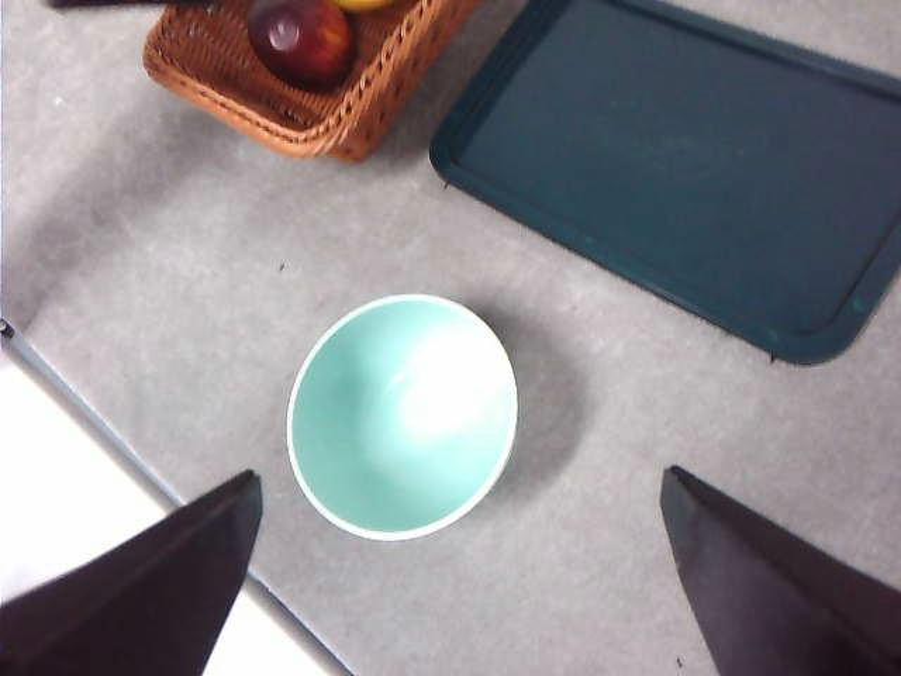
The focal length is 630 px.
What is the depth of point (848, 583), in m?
0.079
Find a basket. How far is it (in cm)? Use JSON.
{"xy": [199, 52], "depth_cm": 45.6}
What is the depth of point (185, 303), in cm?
44.0
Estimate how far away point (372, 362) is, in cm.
36.1
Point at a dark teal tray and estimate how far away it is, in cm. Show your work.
Pixel: (718, 161)
Edge pixels: (627, 276), (754, 34)
Size in pixels = sqrt((754 - 627)^2 + (276 - 34)^2) = 273 px
Actual size: about 16.4 cm
Depth = focal length * actual size / size in pixels = 630 * 16.4 / 273 = 37.8 cm
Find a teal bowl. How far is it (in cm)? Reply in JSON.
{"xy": [401, 409], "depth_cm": 37.1}
